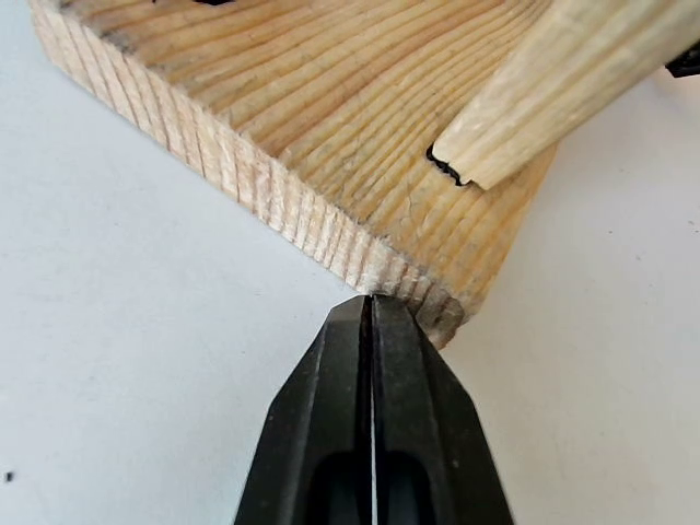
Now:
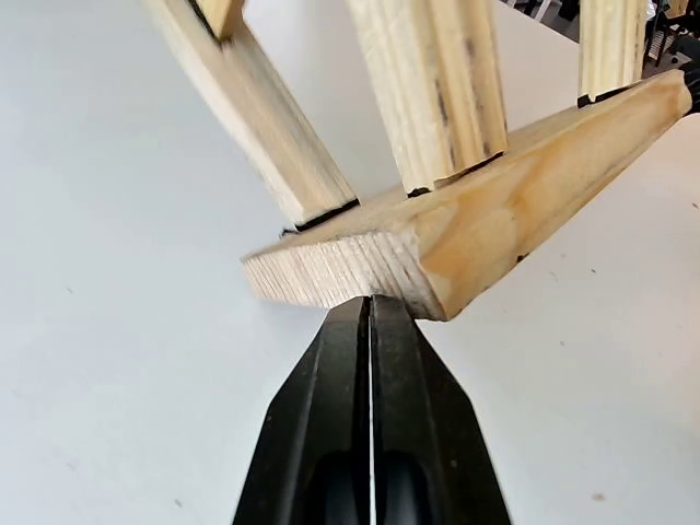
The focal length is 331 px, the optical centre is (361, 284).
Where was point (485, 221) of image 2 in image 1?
moved
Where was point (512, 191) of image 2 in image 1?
moved
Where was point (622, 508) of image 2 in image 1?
out of view
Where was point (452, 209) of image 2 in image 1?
moved
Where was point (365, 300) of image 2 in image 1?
on the gripper
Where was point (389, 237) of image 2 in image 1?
moved
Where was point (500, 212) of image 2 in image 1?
moved
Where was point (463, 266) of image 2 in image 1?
moved
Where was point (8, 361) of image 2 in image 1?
out of view
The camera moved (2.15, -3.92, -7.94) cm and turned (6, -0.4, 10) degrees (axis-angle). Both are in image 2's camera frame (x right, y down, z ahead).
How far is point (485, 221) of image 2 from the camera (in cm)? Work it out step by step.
Same point in image 1: it moved, so can't triangulate
Depth by eye ≈ 8.7 cm
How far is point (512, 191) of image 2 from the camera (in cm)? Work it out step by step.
Same point in image 1: it moved, so can't triangulate
Depth by eye ≈ 9.0 cm
